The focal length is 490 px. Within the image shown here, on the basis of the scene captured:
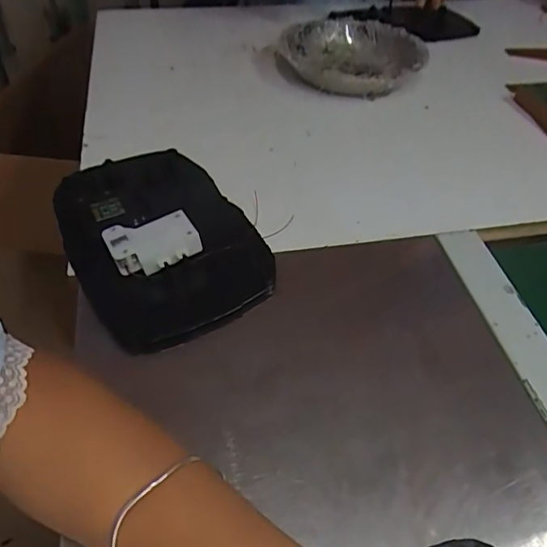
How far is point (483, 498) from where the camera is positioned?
0.926 ft

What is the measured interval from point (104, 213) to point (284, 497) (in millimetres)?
259

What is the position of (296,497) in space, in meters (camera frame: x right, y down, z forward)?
(0.013, 0.130, 0.287)

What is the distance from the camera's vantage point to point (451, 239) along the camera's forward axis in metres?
0.437

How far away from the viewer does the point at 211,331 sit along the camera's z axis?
362mm

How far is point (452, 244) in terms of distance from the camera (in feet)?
1.416

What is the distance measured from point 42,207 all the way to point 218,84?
1.436ft

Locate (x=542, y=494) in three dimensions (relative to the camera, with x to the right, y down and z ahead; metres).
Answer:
(0.155, 0.128, 0.285)

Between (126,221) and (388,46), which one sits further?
(388,46)

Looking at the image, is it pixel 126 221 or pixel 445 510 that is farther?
pixel 126 221

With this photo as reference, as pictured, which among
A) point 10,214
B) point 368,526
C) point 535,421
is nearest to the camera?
point 368,526

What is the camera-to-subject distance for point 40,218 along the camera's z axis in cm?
97.0

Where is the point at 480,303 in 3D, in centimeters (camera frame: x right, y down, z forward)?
(15.9, 2.3, 37.9)

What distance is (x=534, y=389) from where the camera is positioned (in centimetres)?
33.3

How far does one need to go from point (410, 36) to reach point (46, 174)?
61.9 centimetres

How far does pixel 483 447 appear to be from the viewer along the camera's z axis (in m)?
0.308

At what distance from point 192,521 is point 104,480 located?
53mm

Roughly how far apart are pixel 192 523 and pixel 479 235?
35.4cm

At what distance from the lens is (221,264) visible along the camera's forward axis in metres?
0.402

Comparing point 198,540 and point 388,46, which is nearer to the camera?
point 198,540

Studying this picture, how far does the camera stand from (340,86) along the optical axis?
59.5 cm

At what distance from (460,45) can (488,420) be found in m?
0.626

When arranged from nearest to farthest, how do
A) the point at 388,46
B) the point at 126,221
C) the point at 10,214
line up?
1. the point at 126,221
2. the point at 388,46
3. the point at 10,214
